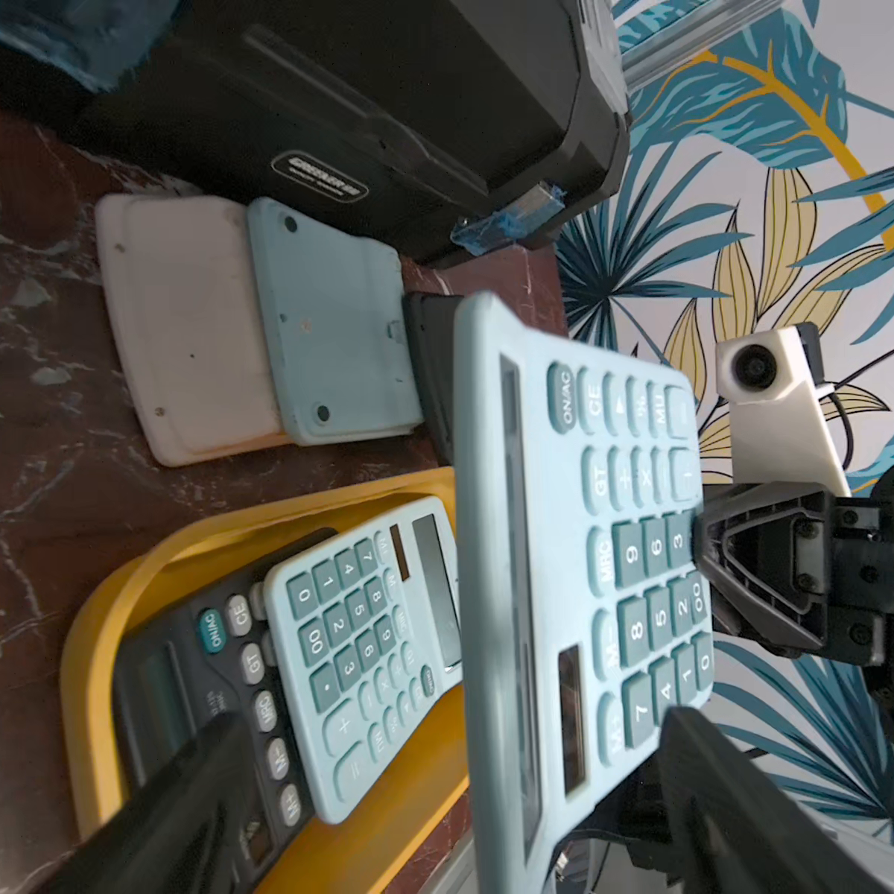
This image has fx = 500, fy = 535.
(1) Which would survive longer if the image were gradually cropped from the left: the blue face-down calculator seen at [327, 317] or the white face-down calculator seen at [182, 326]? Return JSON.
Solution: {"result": "the blue face-down calculator"}
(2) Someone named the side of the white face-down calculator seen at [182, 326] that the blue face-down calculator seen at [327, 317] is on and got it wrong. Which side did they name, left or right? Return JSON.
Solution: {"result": "left"}
